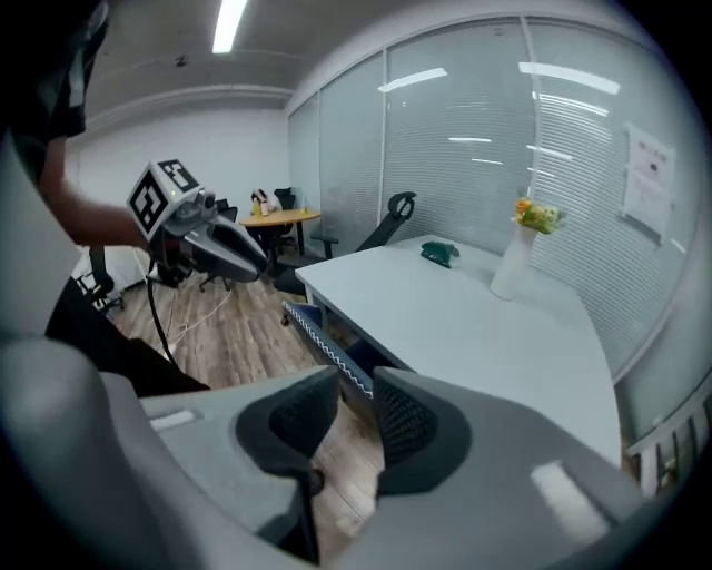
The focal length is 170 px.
Query: If I drew a straight line from the spot at pixel [368, 143] to the spot at pixel [373, 135], how long would it be? Give it in meters.
Result: About 0.083 meters.
Query: distance the spot at pixel [237, 336] and the spot at pixel [299, 246]
Give it in meters.
Result: About 1.393 meters.
Query: please estimate depth for the spot at pixel [299, 246]
Give it in meters.
Result: About 2.157 meters.
Query: Between the spot at pixel [373, 135] and the spot at pixel [453, 363], which is nearer the lens?
Result: The spot at pixel [453, 363].
Query: The spot at pixel [443, 293] vs the spot at pixel [368, 143]: is the first one farther from the camera?
Result: No.
Query: Report the point-to-point distance between the spot at pixel [443, 293] and the spot at pixel [307, 354]. Give it in meters.
Result: About 1.002 meters.
